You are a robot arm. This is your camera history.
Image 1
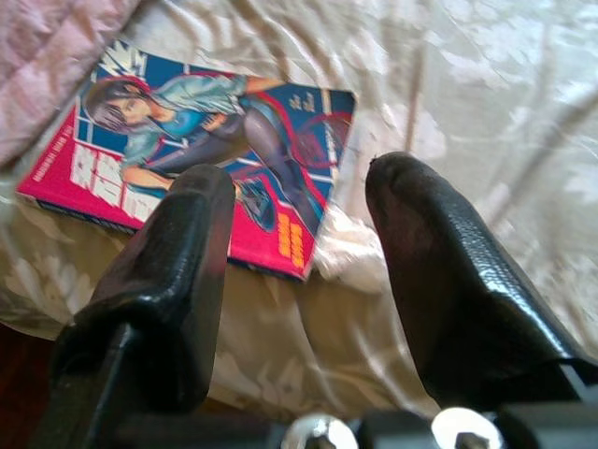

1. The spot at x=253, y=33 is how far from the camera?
I'd say 0.34 meters.
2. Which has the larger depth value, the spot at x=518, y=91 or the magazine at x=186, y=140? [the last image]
It's the spot at x=518, y=91.
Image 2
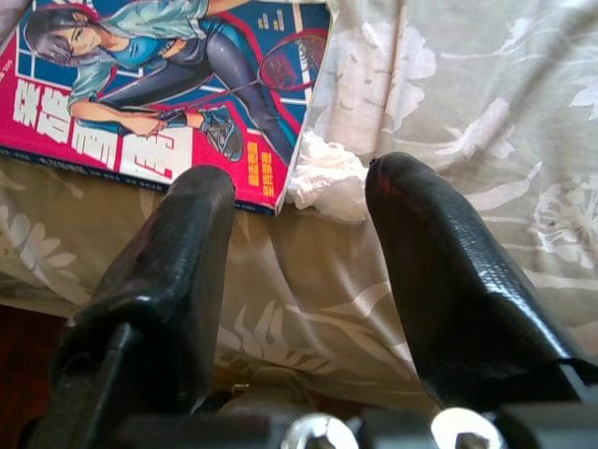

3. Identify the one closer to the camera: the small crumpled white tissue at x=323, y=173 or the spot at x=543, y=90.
The small crumpled white tissue at x=323, y=173 is nearer the lens.
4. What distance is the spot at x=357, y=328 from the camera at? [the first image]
It's 0.24 meters away.
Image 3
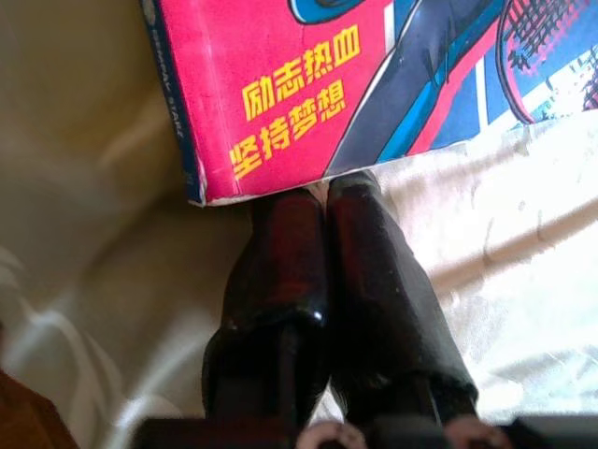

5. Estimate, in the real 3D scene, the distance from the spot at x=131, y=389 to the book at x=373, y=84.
Roughly 0.09 meters in a straight line.
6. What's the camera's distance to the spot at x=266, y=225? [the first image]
Approximately 0.25 meters.
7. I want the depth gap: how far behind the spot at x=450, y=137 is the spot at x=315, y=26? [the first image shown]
Depth difference is 0.05 meters.
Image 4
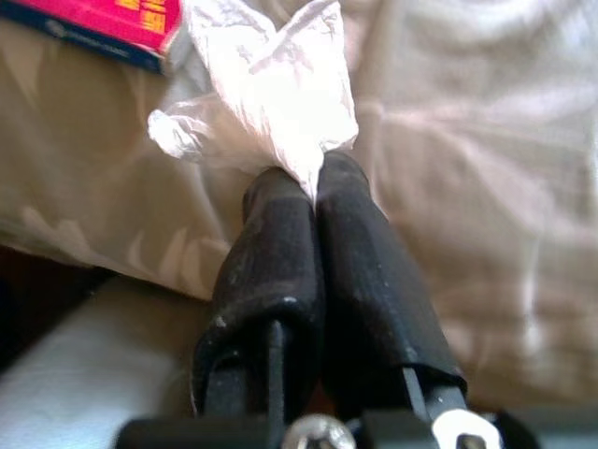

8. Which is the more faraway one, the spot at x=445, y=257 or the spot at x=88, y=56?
Probably the spot at x=445, y=257.
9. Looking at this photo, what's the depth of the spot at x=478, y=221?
I'd estimate 0.13 meters.
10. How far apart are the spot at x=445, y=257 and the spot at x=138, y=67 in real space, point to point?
Roughly 0.12 meters in a straight line.
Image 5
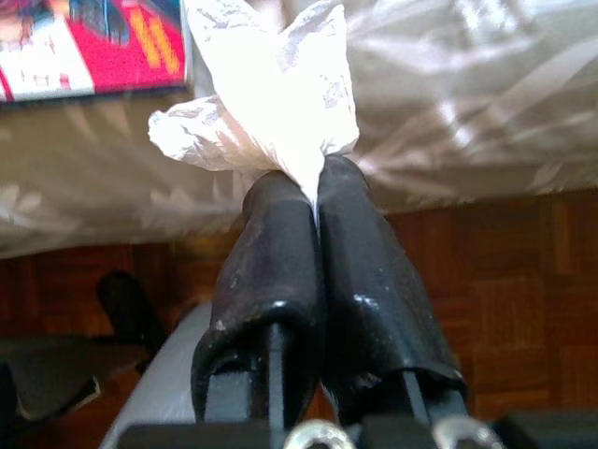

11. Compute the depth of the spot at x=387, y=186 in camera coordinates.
Around 0.27 meters.
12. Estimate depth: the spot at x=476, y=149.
The camera is 0.26 meters from the spot at x=476, y=149.
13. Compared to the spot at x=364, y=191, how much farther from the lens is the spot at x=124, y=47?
Roughly 0.12 meters.
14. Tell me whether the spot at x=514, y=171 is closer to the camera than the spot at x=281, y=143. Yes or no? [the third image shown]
No
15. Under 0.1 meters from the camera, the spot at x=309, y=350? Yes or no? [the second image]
No
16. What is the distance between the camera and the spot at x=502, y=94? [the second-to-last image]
Close to 0.13 meters.
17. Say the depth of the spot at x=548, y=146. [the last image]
0.27 meters.
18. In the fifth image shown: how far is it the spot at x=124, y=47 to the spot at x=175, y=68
Somewhere around 0.03 meters.
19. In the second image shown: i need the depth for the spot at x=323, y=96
Depth: 0.24 meters.
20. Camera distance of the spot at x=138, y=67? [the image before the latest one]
0.11 meters from the camera.
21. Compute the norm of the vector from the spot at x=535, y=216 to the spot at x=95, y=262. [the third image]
Best guess: 0.12 meters.
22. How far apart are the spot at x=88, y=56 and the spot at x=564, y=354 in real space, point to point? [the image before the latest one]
They're about 0.20 meters apart.
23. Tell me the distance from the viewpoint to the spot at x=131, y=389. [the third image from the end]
That's 0.09 meters.
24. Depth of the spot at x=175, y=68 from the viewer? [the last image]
About 0.20 meters.
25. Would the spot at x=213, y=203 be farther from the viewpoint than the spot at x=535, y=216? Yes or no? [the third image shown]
No
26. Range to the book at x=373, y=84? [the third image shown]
That's 0.07 meters.
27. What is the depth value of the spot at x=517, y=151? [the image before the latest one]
Depth: 0.13 meters.
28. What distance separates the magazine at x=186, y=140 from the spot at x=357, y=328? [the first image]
Looks like 0.18 meters.
